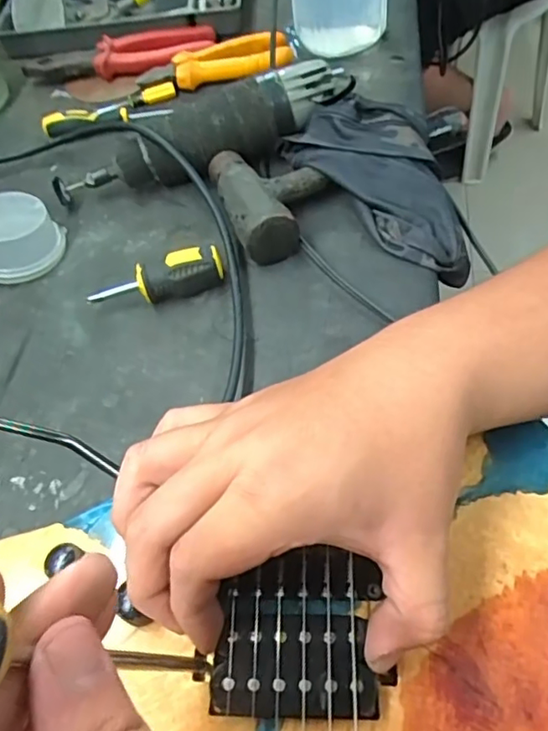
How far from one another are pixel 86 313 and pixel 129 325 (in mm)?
39

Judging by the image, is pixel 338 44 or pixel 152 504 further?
pixel 338 44

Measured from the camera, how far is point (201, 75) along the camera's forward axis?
22.64 inches

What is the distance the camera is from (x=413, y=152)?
44.2 cm

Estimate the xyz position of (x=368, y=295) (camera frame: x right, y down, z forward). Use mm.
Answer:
(66, -49, 407)

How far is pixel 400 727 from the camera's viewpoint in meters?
0.232

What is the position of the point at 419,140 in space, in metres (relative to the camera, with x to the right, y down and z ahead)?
(0.111, -0.172, 0.444)

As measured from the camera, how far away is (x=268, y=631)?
248mm

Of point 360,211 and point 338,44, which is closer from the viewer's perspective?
point 360,211

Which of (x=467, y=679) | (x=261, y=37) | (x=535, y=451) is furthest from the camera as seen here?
(x=261, y=37)

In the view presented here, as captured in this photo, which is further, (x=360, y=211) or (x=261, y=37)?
(x=261, y=37)

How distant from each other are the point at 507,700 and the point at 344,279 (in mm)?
271

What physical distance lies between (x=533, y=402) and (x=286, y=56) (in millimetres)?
451

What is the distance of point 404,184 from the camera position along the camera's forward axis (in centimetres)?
43.5

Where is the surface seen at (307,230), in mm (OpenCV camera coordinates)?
(26, -105, 450)

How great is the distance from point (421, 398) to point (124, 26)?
586mm

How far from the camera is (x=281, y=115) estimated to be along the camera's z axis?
1.544ft

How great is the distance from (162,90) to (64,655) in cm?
56.0

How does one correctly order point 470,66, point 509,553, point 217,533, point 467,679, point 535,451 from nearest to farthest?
1. point 217,533
2. point 467,679
3. point 509,553
4. point 535,451
5. point 470,66

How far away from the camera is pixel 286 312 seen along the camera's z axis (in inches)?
16.22

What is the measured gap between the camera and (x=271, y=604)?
0.257 meters

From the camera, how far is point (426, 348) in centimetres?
25.7

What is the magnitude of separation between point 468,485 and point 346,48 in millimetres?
509
